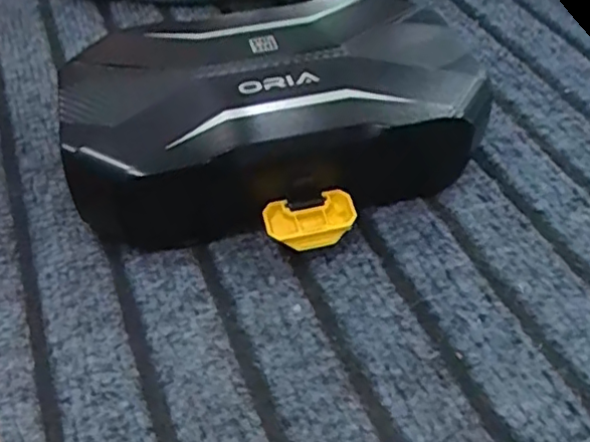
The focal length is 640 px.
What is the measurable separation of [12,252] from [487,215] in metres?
0.21

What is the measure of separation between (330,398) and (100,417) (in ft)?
0.27

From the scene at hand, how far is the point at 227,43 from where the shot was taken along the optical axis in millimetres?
282

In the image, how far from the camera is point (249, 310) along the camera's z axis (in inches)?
9.88

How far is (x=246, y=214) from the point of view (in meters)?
0.27

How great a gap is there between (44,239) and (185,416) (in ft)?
0.35

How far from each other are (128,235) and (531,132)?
20.3cm

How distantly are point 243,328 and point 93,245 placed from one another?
7.8cm

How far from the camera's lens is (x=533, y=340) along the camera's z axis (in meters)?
0.24

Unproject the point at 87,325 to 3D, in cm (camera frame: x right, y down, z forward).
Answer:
(-8.1, 4.1, 24.6)

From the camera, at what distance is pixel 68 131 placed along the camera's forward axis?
257 millimetres

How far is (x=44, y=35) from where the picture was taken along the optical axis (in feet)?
1.26

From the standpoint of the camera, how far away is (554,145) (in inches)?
12.37

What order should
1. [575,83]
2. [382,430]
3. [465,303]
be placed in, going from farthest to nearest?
[575,83]
[465,303]
[382,430]

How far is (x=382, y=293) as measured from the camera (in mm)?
257

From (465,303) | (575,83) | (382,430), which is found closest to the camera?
(382,430)

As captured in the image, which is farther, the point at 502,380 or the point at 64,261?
the point at 64,261

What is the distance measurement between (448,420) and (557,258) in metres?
0.09

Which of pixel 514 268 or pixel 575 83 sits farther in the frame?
pixel 575 83

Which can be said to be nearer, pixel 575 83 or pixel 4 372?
pixel 4 372

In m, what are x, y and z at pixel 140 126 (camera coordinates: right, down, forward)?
(-0.064, -0.039, 0.261)

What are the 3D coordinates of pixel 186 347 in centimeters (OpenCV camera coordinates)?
(-4.1, 4.8, 24.0)

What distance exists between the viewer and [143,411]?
224 mm
